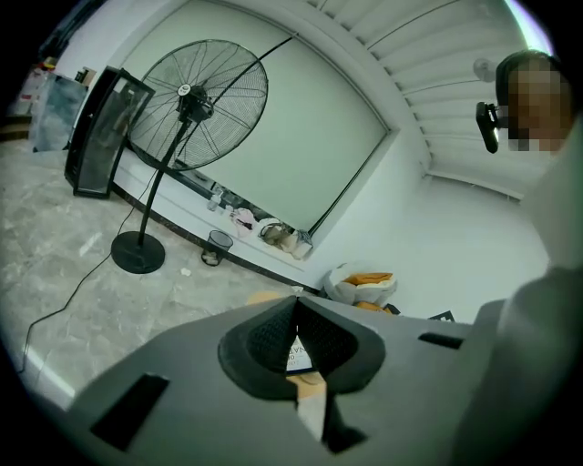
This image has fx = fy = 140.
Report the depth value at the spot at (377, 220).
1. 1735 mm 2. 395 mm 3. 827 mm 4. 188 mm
1
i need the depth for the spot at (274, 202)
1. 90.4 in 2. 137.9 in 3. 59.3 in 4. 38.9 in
3
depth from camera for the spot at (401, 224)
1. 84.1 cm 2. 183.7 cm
2
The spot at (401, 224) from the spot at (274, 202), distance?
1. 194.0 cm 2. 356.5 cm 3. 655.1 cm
1
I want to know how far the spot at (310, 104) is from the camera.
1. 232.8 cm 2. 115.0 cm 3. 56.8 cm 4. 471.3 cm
2
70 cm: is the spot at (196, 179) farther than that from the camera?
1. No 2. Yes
2
